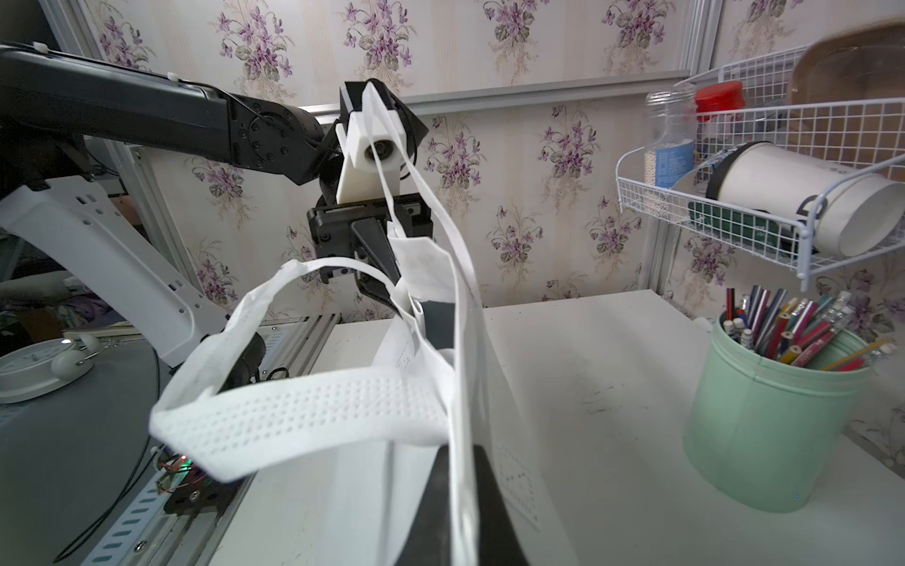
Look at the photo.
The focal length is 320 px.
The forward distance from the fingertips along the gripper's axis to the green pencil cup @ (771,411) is 14 centimetres.
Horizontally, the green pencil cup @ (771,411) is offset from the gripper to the right.
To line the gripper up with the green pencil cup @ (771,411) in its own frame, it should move 27 centimetres right and 13 centimetres down.
